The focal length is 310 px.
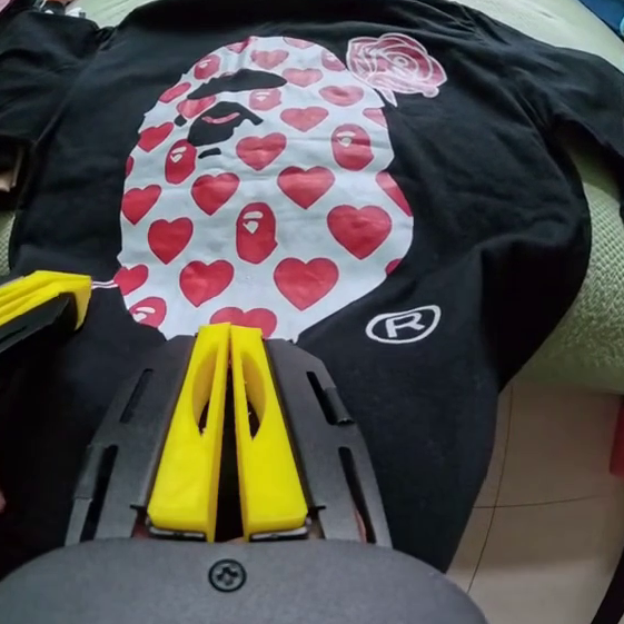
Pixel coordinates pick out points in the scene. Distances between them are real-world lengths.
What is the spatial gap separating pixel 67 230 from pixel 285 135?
0.253 metres

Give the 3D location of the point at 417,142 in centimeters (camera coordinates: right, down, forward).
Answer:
(10.1, -15.1, 25.9)

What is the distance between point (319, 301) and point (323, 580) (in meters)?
0.197

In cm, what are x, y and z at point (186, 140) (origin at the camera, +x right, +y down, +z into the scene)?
(-11.8, -17.7, 27.2)

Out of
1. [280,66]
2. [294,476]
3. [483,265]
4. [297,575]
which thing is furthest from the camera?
[280,66]

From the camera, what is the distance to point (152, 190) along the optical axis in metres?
0.263

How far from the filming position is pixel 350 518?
5.9 centimetres

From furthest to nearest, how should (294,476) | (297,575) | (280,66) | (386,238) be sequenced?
(280,66) > (386,238) > (294,476) > (297,575)

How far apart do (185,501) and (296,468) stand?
2.7 cm

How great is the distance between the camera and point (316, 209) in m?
0.245

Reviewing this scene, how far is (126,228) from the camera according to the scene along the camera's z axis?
0.857ft

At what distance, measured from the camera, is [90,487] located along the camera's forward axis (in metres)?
0.050

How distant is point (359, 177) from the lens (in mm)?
248

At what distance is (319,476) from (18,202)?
1.531 ft

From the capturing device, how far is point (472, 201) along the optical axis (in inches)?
9.52

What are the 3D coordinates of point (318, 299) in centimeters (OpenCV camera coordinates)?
(0.5, -0.9, 23.2)

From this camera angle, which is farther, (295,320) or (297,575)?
(295,320)

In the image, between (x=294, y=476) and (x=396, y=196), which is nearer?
(x=294, y=476)

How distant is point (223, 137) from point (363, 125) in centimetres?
13.2

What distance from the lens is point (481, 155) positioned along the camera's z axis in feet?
0.834

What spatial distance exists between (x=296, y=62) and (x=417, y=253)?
27.2 centimetres

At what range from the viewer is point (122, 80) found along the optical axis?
0.999ft
